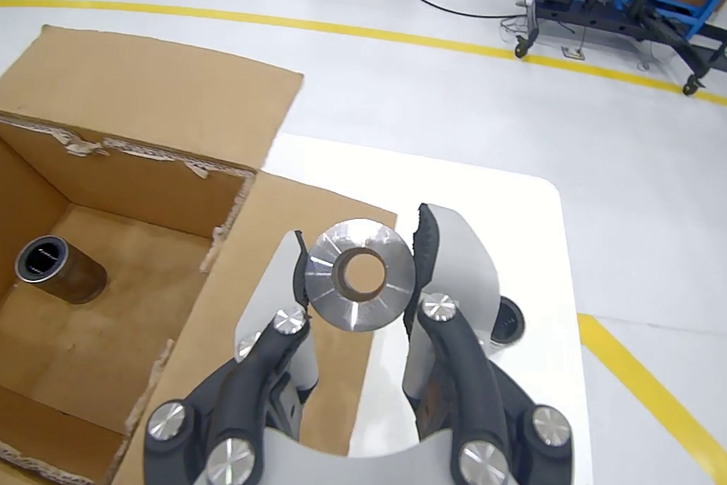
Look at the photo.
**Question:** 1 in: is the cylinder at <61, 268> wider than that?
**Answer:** Yes

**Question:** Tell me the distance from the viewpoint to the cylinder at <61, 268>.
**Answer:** It's roughly 12 in from the lens.

